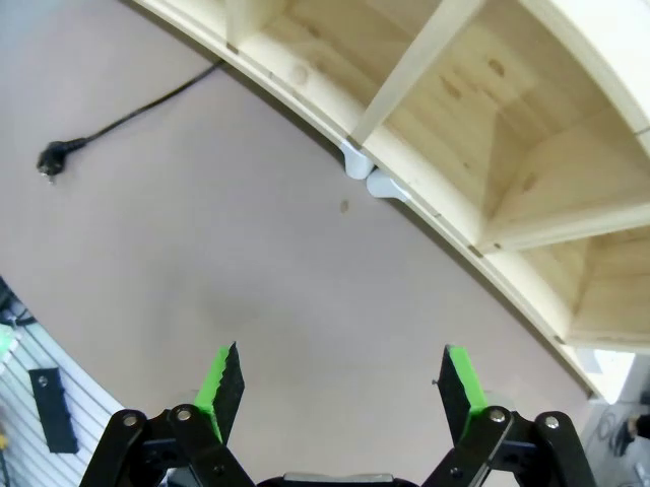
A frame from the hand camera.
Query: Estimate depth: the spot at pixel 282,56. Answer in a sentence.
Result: It's roughly 0.377 meters from the lens.
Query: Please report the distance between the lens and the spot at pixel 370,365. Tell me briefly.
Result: 0.432 meters from the camera.
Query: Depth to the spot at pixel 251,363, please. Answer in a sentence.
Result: It's about 0.403 meters away.
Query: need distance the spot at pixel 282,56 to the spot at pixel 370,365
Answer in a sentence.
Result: The distance is about 0.381 meters.
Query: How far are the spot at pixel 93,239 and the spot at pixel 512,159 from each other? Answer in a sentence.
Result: My estimate is 0.535 meters.
